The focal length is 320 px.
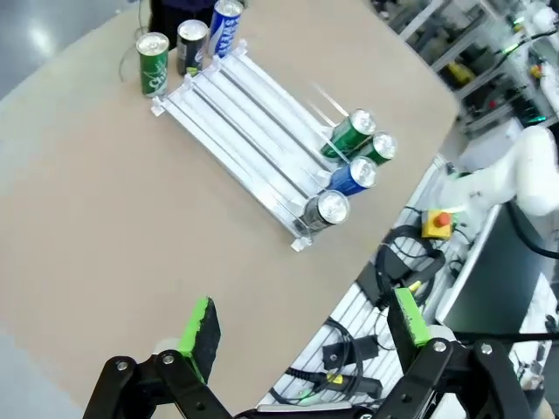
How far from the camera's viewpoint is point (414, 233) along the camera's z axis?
0.84m

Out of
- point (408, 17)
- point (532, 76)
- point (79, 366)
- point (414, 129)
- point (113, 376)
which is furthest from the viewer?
point (408, 17)

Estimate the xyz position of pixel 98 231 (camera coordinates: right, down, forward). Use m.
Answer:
(-0.298, 0.031, 0.465)

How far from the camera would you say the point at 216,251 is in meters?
0.52

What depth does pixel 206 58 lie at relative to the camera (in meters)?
0.59

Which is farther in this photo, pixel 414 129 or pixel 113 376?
pixel 414 129

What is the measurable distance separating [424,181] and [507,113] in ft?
5.52

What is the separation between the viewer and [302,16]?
0.70 metres

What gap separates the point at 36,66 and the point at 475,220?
2.22m

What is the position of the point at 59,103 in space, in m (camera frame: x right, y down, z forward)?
(-0.420, -0.210, 0.478)

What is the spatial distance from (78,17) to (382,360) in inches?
92.11

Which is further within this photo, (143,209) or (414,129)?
(414,129)

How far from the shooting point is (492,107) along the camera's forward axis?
82.36 inches

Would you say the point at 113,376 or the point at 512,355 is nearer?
the point at 113,376

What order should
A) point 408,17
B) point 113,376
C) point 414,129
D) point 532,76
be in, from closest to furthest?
point 113,376 → point 414,129 → point 532,76 → point 408,17

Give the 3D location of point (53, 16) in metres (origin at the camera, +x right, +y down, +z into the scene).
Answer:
(-1.468, -1.286, 1.380)

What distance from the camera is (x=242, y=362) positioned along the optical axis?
495mm

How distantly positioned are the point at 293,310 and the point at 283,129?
0.34m

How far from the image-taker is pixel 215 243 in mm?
525

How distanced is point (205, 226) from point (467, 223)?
2.501 ft

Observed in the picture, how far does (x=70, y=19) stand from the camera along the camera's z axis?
4.639ft

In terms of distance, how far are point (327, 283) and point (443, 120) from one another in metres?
0.58

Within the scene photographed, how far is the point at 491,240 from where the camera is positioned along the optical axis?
869 mm
